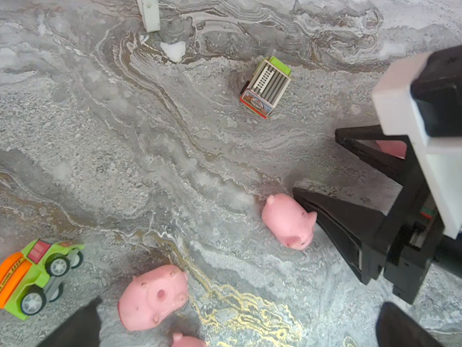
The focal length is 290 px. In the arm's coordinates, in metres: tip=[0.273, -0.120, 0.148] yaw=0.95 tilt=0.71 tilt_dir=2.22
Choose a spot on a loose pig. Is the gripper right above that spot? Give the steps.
Loose pig: pixel (152, 297)
Where the gripper would land: (195, 260)
Error right in the picture ~ -0.031 m
Error up in the picture ~ -0.017 m
Picture right, in the arm's axes = (cos(yaw), sin(yaw)) = (cos(0.95), sin(0.95)) = (0.582, 0.813)
Picture up, in the arm's axes = (-sin(yaw), cos(yaw)) = (-0.813, 0.582)
Move = error right * picture right + error up * picture up = -0.031 * (0.582, 0.813) + (-0.017) * (-0.813, 0.582) = (-0.004, -0.035) m
Target = tip + move = (0.273, -0.120) + (-0.004, -0.035) = (0.269, -0.155) m
Length of the move = sqrt((-0.004)**2 + (-0.035)**2) = 0.035 m
Lined up (within 0.02 m)? 0.035 >= 0.02, so no
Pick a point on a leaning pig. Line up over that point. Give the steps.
Leaning pig: pixel (289, 220)
Where the gripper would land: (195, 260)
Error right in the picture ~ 0.067 m
Error up in the picture ~ 0.028 m
Picture right, in the arm's axes = (cos(yaw), sin(yaw)) = (cos(0.95), sin(0.95)) = (0.582, 0.813)
Picture up, in the arm's axes = (-sin(yaw), cos(yaw)) = (-0.813, 0.582)
Move = error right * picture right + error up * picture up = 0.067 * (0.582, 0.813) + 0.028 * (-0.813, 0.582) = (0.016, 0.071) m
Target = tip + move = (0.273, -0.120) + (0.016, 0.071) = (0.289, -0.049) m
Length of the move = sqrt(0.016**2 + 0.071**2) = 0.073 m
Lined up before the move (within 0.02 m)? 0.073 >= 0.02, so no
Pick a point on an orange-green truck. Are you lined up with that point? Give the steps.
Orange-green truck: pixel (33, 280)
Where the gripper would land: (195, 260)
Error right in the picture ~ -0.102 m
Error up in the picture ~ -0.004 m
Picture right, in the arm's axes = (cos(yaw), sin(yaw)) = (cos(0.95), sin(0.95)) = (0.582, 0.813)
Picture up, in the arm's axes = (-sin(yaw), cos(yaw)) = (-0.813, 0.582)
Move = error right * picture right + error up * picture up = -0.102 * (0.582, 0.813) + (-0.004) * (-0.813, 0.582) = (-0.056, -0.085) m
Target = tip + move = (0.273, -0.120) + (-0.056, -0.085) = (0.217, -0.205) m
Length of the move = sqrt((-0.056)**2 + (-0.085)**2) = 0.102 m
Lined up (within 0.02 m)? 0.102 >= 0.02, so no
